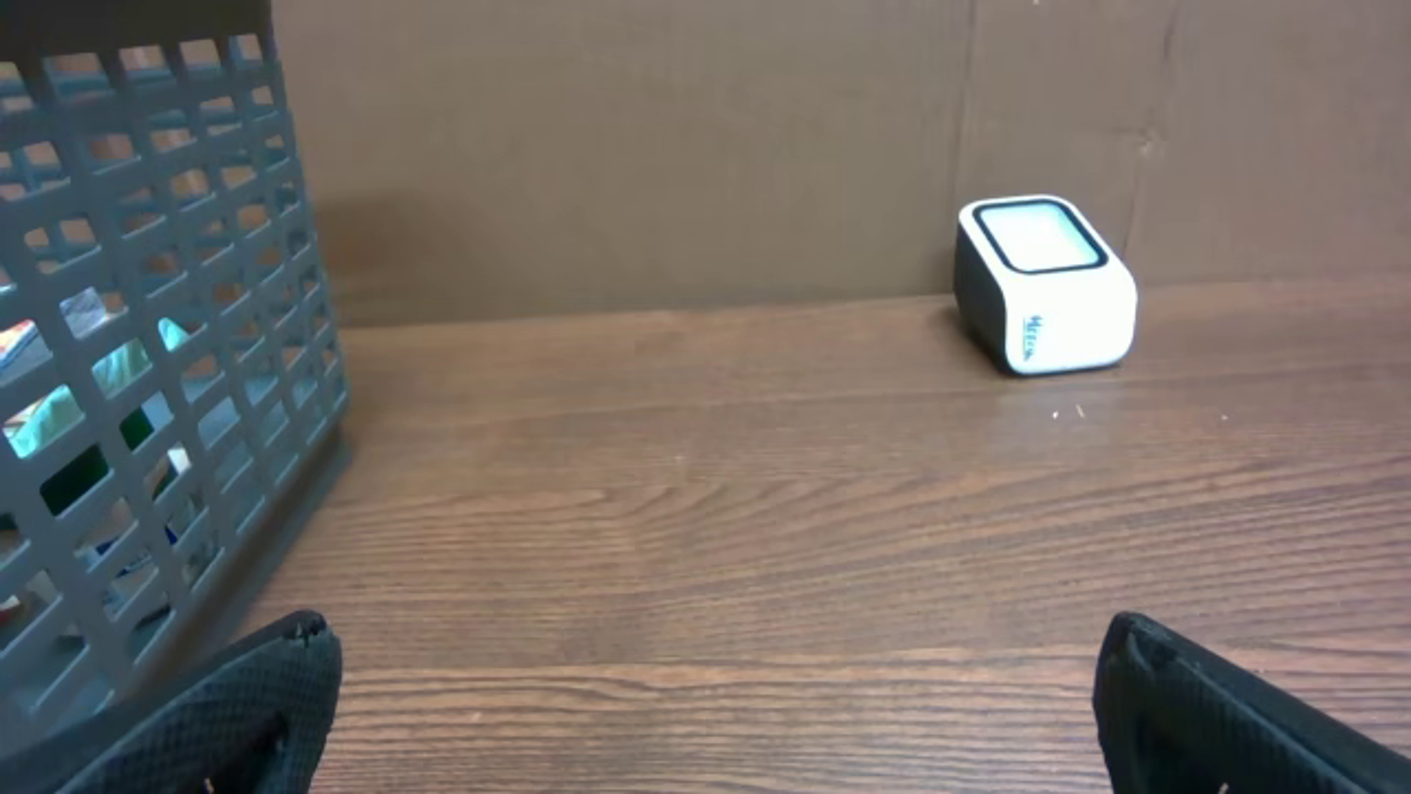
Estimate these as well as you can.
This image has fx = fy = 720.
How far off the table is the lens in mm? The camera is at 248 mm.
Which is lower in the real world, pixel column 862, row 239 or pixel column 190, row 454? It's pixel column 862, row 239.
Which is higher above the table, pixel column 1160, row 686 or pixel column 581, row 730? It's pixel column 1160, row 686.
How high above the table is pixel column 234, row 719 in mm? It's 184 mm up.
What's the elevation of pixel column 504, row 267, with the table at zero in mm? Its height is 39 mm.
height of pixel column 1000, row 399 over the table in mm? It's 0 mm up.
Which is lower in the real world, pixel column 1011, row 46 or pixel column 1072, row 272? It's pixel column 1072, row 272.
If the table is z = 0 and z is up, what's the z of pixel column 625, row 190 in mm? Its height is 100 mm.
